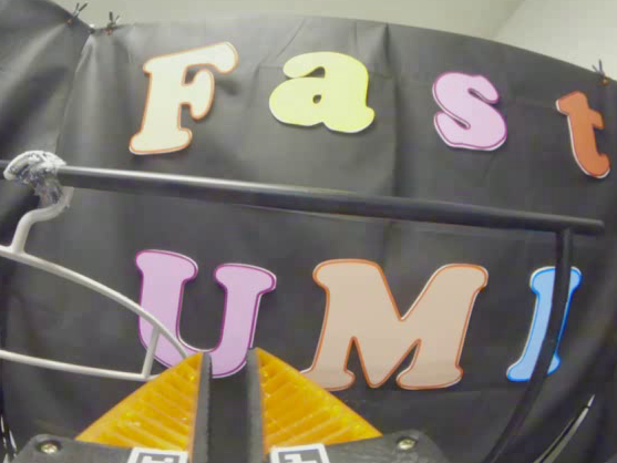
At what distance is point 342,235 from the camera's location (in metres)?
0.64

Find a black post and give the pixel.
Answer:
(545, 351)

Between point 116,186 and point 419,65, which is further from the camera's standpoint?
point 419,65

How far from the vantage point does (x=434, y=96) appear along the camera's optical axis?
0.75 metres

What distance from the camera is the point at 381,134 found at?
71.2 cm

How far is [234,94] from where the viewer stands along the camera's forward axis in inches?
29.11

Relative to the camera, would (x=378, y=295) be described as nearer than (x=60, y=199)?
No

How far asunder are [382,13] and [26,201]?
1.13 m

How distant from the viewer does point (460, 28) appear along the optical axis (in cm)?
86.1

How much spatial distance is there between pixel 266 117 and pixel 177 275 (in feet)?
1.37

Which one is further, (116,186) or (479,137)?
(479,137)

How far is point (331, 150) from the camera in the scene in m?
0.70

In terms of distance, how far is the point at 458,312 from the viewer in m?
0.63

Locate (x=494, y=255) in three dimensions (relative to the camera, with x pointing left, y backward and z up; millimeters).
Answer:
(-385, -652, -61)

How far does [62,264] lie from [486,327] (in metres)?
0.90

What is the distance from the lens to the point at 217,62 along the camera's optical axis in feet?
2.50

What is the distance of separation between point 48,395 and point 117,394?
7.35 inches

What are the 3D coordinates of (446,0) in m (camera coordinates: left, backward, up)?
(-0.522, -0.867, 0.821)

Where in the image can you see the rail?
(290, 193)
